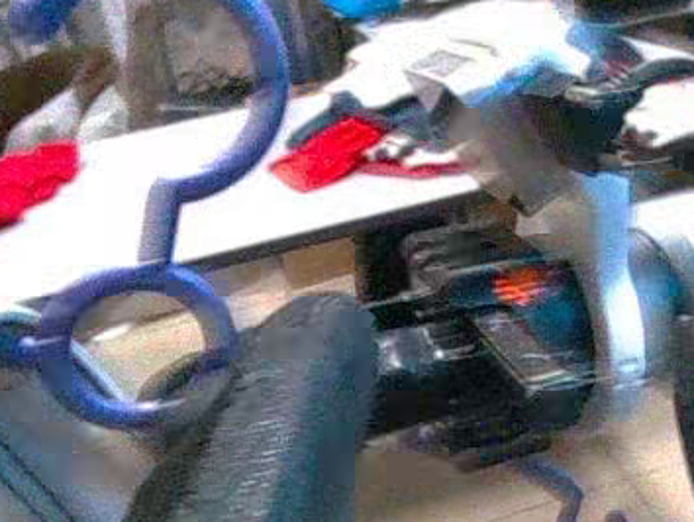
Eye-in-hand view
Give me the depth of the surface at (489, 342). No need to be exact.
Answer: About 0.19 m.
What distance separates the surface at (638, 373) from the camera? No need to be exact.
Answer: About 0.20 m.
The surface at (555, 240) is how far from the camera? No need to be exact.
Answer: About 0.21 m.
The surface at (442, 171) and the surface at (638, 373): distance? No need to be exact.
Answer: About 0.70 m.
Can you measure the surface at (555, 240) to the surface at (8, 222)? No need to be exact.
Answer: About 0.91 m.
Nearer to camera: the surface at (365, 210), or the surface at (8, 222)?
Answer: The surface at (365, 210).
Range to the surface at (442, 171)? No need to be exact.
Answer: About 0.88 m.
